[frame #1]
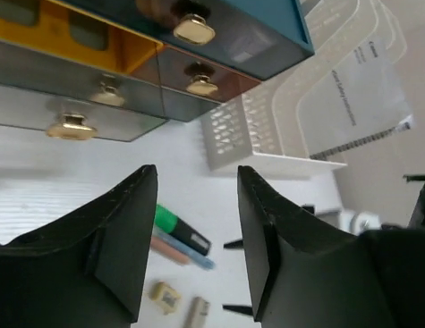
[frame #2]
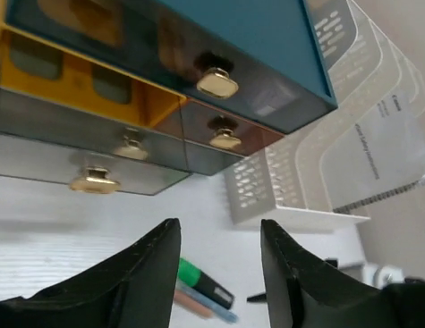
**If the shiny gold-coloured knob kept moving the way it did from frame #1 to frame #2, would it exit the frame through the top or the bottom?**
The bottom.

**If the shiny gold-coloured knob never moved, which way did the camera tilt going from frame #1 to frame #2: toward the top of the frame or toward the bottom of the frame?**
Toward the top of the frame.

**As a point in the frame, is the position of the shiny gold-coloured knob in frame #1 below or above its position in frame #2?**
Above.

